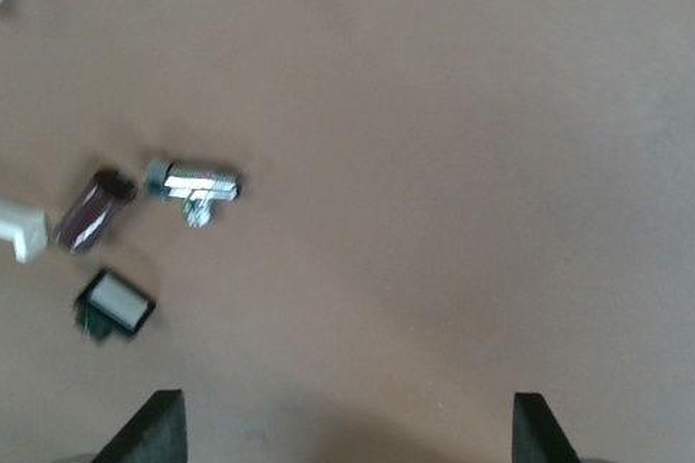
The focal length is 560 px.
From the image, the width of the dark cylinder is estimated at 2.4 cm.
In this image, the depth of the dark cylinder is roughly 36.1 cm.
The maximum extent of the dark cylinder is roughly 6.7 cm.
